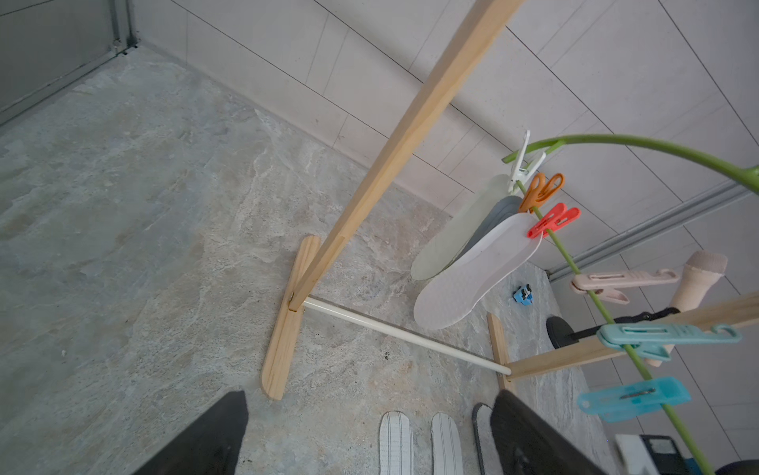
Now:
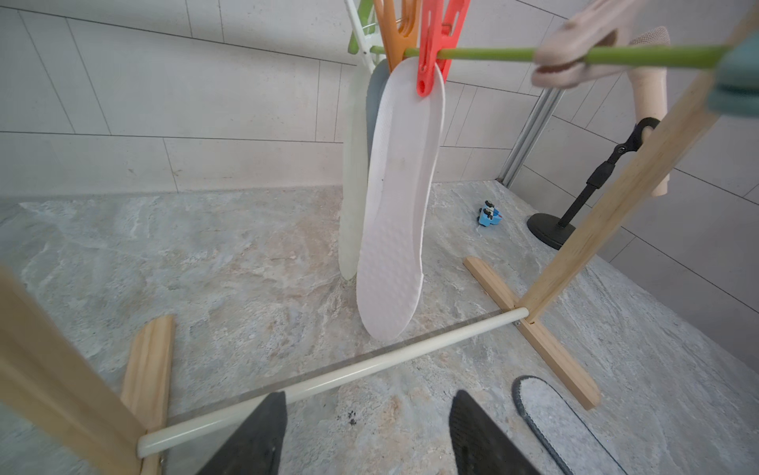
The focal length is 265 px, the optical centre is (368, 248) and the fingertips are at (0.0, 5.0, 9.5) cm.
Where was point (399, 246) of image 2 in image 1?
[467, 289]
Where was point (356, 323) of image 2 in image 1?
[408, 308]
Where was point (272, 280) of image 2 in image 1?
[372, 250]
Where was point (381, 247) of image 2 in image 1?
[455, 281]
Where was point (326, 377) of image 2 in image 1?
[383, 326]
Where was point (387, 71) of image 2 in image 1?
[517, 209]
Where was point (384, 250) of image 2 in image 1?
[456, 284]
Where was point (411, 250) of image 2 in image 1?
[472, 296]
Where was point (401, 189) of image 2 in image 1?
[488, 266]
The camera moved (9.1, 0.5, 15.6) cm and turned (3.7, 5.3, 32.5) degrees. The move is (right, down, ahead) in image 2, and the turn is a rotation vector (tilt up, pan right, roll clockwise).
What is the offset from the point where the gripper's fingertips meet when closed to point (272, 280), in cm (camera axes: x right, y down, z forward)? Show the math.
Same point in image 1: (372, 250)
Lens distortion: small
With the camera's turn undone = (372, 250) rotated by (-3.7, -5.3, -32.5) degrees = (354, 271)
Shift in x = 354 - 272 = 82 px
Pixels from centre = 354 - 368 = -14 px
Depth = (focal length * move right - pixels from centre * move ahead) / shift = (265 * 9.1 - (-14) * 15.6) / 82 = (2411.5 - (-218.4)) / 82 = 2629.9 / 82 = 32.1 cm
Right of the camera: about -11.6 cm
Down from the camera: about 3.6 cm
Offset = (right, down, depth) - fingertips = (-11.6, 3.6, 32.1) - (0.0, 5.0, 9.5) = (-11.6, -1.4, 22.6) cm
Between the fingers? no
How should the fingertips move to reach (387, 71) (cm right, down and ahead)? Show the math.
Same point in image 1: (517, 209)
Lens distortion: small, but non-square pixels can throw off triangulation
Estimated depth: about 18.2 cm
Right of the camera: about 1.3 cm
Down from the camera: about -11.4 cm
Offset = (right, down, depth) - fingertips = (1.3, -11.4, 18.2) - (0.0, 5.0, 9.5) = (1.3, -16.4, 8.7) cm
Between the fingers? no
